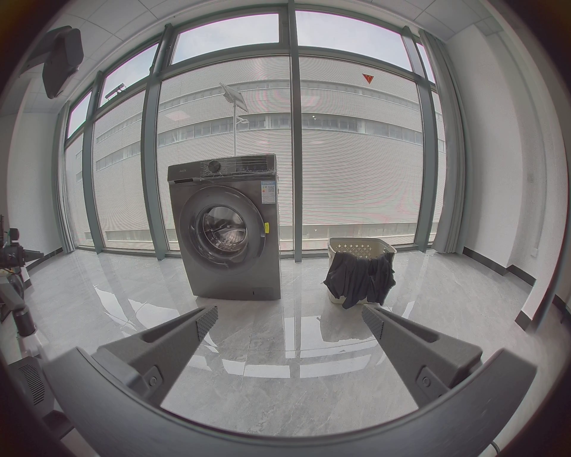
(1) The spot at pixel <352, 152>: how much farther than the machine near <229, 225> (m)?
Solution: Roughly 0.48 m
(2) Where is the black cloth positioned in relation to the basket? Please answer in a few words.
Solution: Draped over the basket's front rim
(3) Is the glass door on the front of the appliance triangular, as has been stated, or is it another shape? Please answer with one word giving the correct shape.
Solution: Round
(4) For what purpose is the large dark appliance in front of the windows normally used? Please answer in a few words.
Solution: Washing laundry
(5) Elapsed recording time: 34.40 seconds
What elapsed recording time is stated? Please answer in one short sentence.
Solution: The elapsed recording time is 34.40 seconds.
